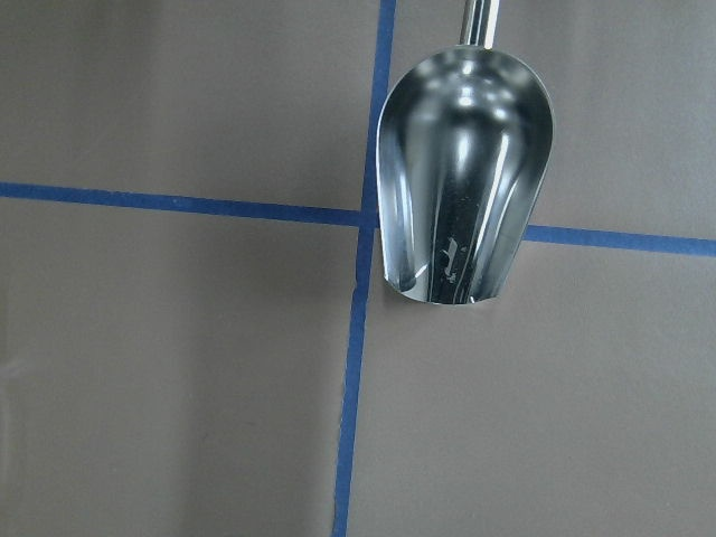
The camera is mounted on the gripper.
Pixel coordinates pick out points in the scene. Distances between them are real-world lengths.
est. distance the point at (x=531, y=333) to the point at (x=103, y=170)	29.8 cm
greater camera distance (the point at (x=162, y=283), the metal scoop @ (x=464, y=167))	the point at (x=162, y=283)
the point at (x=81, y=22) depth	34.2 cm
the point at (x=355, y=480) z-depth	33.4 cm
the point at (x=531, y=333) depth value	32.5 cm
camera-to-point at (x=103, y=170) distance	34.2 cm
